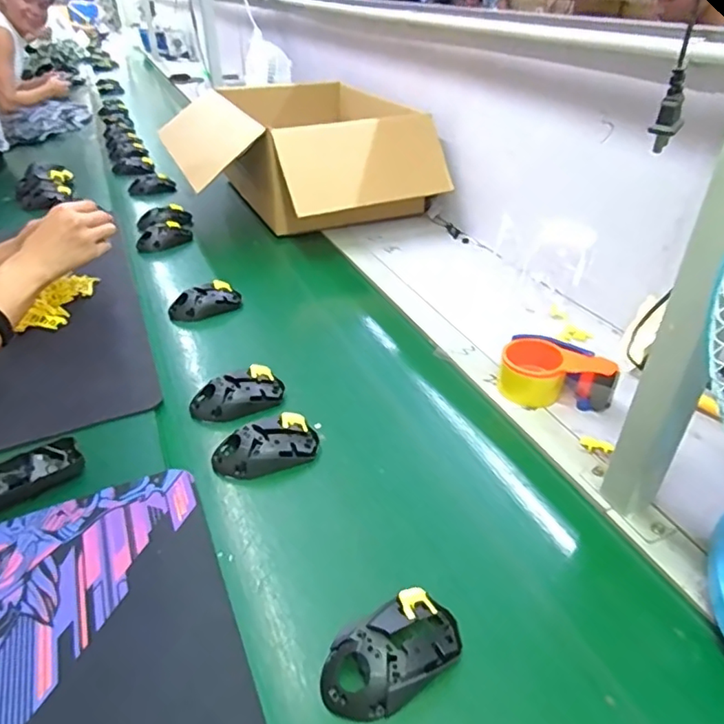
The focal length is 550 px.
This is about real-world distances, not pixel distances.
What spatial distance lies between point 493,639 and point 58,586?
376mm

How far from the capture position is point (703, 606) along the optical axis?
466 millimetres

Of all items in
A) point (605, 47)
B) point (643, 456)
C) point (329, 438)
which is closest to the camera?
point (643, 456)

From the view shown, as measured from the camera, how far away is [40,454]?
58.3cm

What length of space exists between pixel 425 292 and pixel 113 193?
3.125ft

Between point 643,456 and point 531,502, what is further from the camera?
point 531,502

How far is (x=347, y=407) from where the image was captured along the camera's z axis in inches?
27.52

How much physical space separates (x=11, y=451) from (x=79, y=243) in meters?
0.327

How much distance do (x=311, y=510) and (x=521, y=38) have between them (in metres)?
0.835

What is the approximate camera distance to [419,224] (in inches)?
48.18

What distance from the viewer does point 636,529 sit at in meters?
0.532

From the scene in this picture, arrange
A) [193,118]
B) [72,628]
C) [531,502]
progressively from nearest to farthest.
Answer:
[72,628], [531,502], [193,118]

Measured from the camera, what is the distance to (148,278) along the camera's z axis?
1007 millimetres

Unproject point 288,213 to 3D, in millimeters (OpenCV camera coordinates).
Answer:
(-152, -306, 1136)

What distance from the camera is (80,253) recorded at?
80.4cm

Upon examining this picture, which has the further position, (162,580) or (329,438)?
(329,438)

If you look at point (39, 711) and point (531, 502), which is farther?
point (531, 502)

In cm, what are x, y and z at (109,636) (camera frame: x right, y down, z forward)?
(-20.4, 22.2, 43.9)

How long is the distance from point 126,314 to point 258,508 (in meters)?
0.487

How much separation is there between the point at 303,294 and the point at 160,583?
65.2 cm

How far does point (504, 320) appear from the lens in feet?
3.028

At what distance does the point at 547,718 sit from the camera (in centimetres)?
39.3

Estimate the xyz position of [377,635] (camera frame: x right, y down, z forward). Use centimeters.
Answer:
(1.2, 21.2, 41.8)
